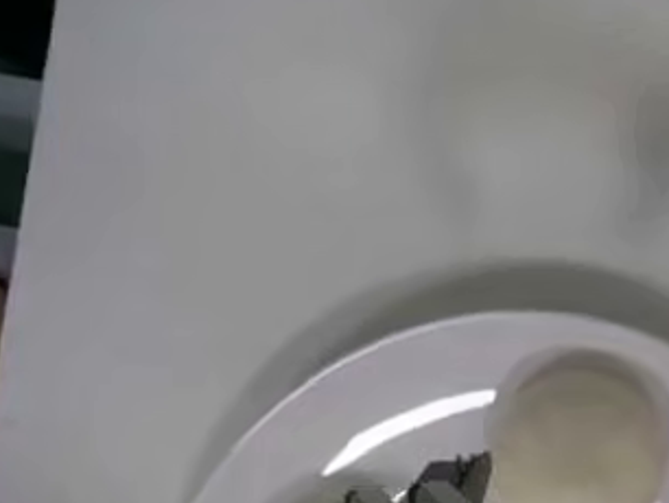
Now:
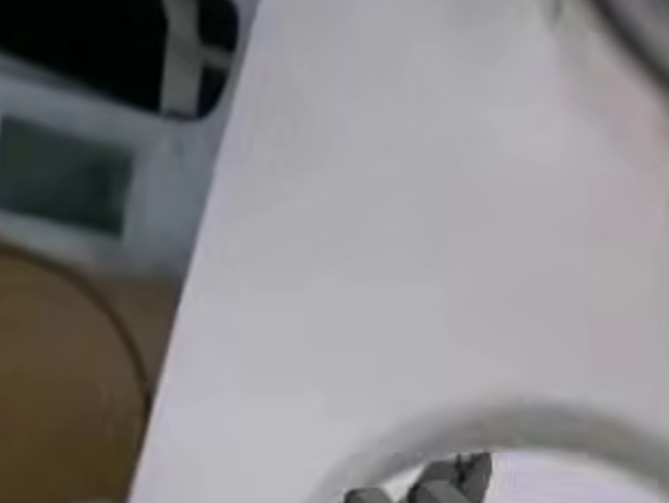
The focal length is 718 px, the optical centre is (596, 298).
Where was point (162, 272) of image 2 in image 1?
hidden
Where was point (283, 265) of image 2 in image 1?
[175, 113]
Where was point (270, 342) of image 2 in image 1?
[165, 210]
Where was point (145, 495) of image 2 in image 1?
[16, 418]
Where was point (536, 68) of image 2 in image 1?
out of view
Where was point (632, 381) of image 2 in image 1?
[629, 226]
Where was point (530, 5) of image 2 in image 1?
out of view
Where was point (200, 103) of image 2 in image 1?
hidden
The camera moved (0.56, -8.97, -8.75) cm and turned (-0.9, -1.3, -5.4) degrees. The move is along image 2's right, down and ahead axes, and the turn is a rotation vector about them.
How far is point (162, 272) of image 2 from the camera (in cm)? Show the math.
Match in image 1: hidden, so can't triangulate
Depth ≈ 95.6 cm
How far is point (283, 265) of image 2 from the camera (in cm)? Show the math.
Match in image 1: (175, 113)
Lens distortion: small
Without the rotation = (175, 113) rotated by (0.9, 1.3, 5.4) degrees = (214, 66)
Parallax in y = 66 − 265 = -199 px
Pixels from centre = 66 − 298 = -232 px
Depth = (focal length × move down − pixels from centre × move ahead) / parallax = (718 × (-8.97) − (-232) × (-8.75)) / (-199) = (-6440.46 − 2030) / (-199) = -8470.46 / (-199) = 42.6 cm
